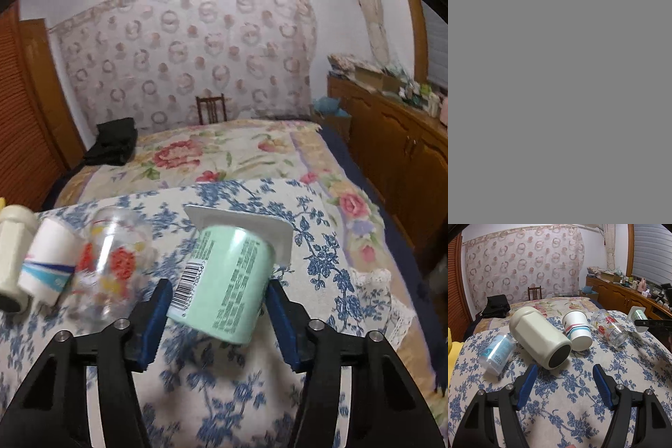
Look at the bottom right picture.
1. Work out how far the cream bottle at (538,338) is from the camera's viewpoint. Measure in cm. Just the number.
17.5
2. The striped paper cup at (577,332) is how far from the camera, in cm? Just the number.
21.5
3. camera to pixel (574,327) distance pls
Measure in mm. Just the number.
227
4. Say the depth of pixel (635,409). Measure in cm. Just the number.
11.8
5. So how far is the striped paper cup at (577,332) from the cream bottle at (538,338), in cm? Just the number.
8.3
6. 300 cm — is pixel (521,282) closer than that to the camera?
yes
